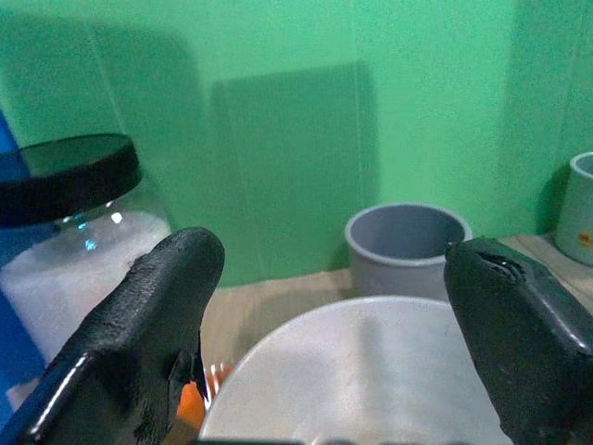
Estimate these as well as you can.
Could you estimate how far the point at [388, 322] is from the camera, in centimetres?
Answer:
22.2cm
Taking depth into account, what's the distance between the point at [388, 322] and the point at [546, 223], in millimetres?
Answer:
270mm
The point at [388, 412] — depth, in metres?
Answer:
0.217m
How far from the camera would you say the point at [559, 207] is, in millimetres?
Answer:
381mm
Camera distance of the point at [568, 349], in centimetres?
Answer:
6.0cm
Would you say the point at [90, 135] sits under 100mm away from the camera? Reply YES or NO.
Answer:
NO
